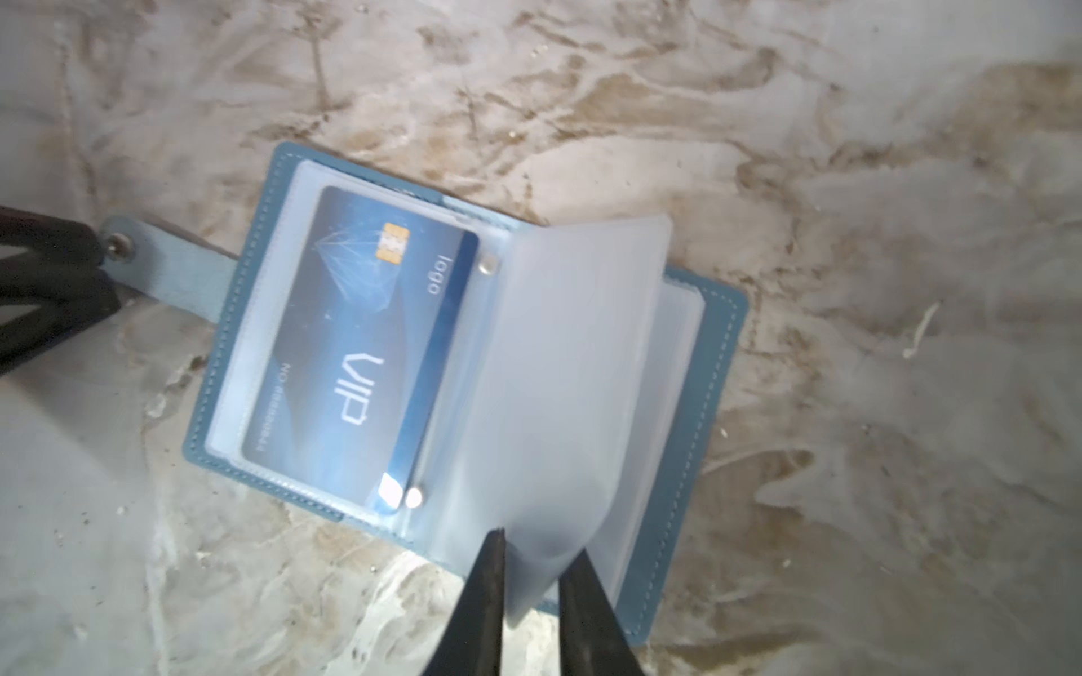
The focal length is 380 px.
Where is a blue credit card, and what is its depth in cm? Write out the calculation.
Pixel: (362, 343)
Edge pixels: (316, 488), (405, 210)
Size in the image = √((405 - 316)² + (488 - 210)²) = 292 px
True size ≈ 8.6 cm
Distance from the camera = focal length · true size / size in the image = 380 · 8.6 / 292 = 11.2 cm
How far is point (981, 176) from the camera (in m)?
0.113
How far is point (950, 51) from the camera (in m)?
0.115
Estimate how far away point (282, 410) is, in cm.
11.9
